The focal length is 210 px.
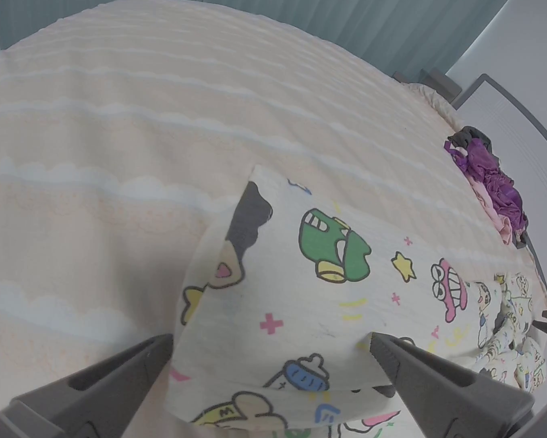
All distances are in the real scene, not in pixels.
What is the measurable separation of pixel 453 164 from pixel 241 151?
596 millimetres

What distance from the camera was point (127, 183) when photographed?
0.106 meters

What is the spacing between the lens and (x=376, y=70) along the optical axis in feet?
2.753

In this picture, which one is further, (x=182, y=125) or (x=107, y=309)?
(x=182, y=125)

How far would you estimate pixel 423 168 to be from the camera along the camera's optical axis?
0.300m

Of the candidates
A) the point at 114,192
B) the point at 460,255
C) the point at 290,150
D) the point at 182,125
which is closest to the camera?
the point at 114,192

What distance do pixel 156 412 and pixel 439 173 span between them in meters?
0.488

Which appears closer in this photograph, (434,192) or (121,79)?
(121,79)

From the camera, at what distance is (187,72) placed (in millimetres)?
202

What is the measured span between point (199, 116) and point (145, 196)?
92 millimetres

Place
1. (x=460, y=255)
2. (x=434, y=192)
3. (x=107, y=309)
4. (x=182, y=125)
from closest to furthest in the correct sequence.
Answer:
1. (x=107, y=309)
2. (x=182, y=125)
3. (x=460, y=255)
4. (x=434, y=192)

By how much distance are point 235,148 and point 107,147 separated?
91mm

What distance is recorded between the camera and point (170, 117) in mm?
150

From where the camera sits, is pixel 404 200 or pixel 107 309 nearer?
pixel 107 309

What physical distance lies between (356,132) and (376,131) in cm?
6.6

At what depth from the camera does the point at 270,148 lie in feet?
0.553

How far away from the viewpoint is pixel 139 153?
0.121 m

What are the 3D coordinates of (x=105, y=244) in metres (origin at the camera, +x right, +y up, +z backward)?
(-0.082, -0.011, -0.085)

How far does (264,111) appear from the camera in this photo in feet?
0.660

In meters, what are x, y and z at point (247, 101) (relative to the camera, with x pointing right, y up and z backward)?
(-0.026, 0.122, -0.202)

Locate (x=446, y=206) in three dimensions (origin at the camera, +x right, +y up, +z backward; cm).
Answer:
(26.3, 2.5, -26.4)

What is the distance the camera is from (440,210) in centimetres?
24.3

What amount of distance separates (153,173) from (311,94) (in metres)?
0.255
